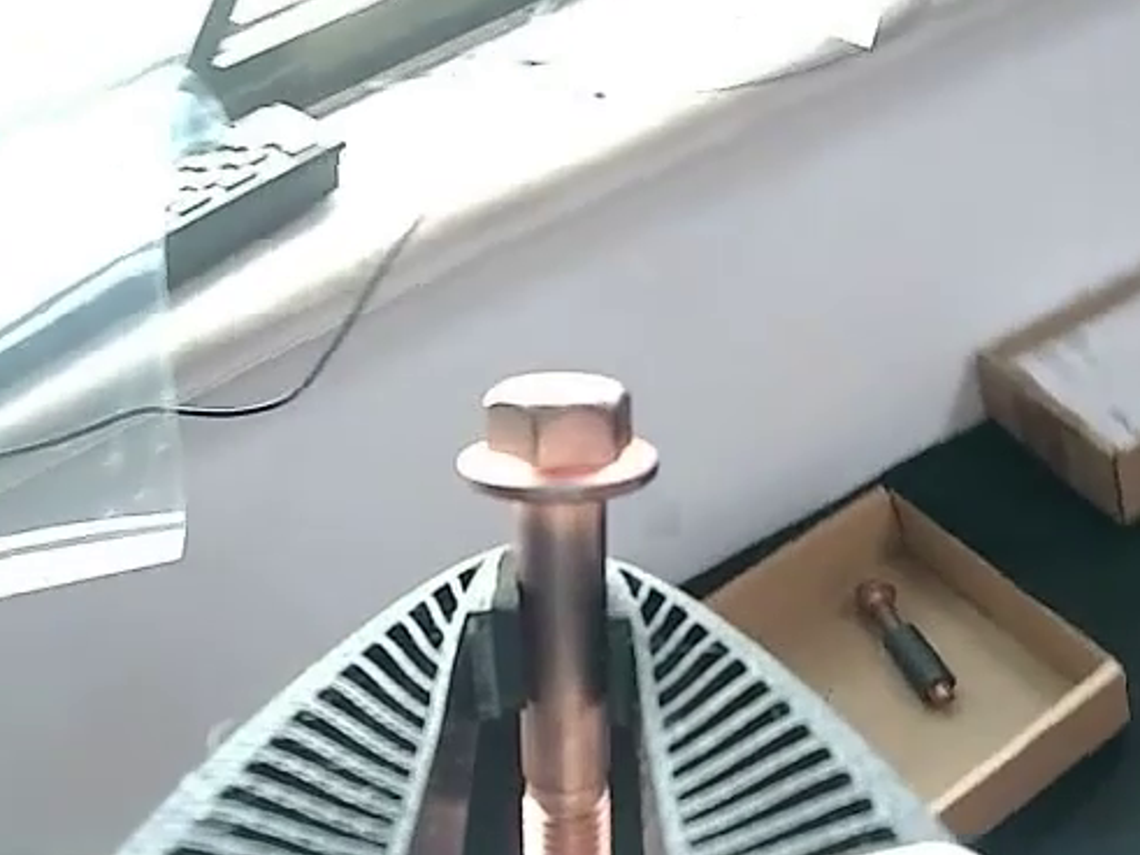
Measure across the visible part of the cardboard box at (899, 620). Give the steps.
True size ≈ 16.3 cm
Endpoints: (807, 533), (1061, 771)
Size in pixels = √((1061 - 807)² + (771 - 533)²) = 348 px
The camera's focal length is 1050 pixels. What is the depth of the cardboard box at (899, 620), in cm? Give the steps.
Distance = focal length × true size / size in pixels = 1050 × 16.3 / 348 = 49.2 cm
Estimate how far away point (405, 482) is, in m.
0.473
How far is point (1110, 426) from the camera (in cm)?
53.6
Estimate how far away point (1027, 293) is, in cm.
58.0
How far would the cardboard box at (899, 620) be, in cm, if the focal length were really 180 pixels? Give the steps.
Distance = focal length × true size / size in pixels = 180 × 16.3 / 348 = 8.4 cm
